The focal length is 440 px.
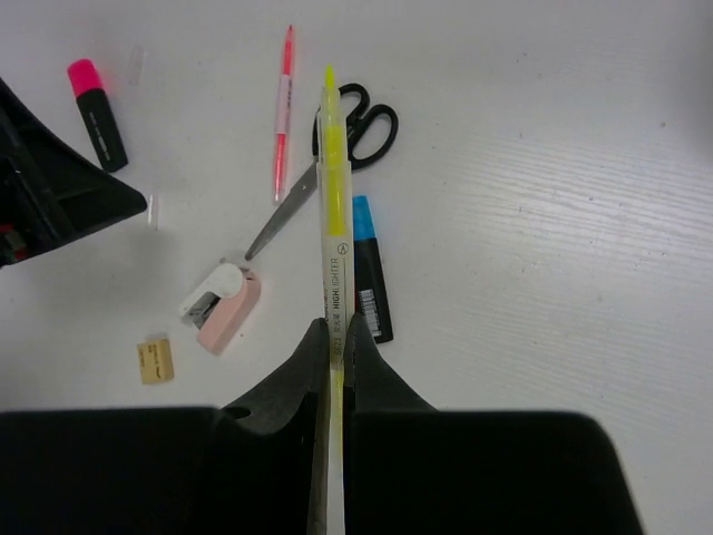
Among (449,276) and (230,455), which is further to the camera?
(449,276)

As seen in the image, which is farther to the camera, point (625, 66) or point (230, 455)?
point (625, 66)

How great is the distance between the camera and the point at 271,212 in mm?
342

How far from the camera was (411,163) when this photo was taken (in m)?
0.319

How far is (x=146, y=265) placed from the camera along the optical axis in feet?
1.199

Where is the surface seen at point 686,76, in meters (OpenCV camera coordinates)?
(0.211, -0.125, 0.280)

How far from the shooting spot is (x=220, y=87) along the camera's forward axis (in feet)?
1.196

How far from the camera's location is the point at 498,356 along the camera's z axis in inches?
11.48

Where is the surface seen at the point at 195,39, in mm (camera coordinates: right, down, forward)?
(-141, -199, 376)

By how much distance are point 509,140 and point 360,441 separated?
308 millimetres

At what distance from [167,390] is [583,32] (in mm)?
404

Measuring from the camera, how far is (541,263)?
291 millimetres

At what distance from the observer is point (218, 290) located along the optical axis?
317 millimetres

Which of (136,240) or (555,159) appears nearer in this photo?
(555,159)

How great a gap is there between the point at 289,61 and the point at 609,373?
323 millimetres

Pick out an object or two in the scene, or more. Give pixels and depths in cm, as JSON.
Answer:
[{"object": "scissors", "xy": [354, 125], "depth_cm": 32.5}, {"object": "blue-capped marker", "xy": [369, 268], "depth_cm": 30.4}, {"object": "pink-capped marker", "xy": [95, 113], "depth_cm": 37.7}, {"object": "pale yellow stick", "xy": [331, 191], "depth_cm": 12.9}]

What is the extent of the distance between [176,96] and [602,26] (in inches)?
13.06

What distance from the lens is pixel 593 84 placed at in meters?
0.294
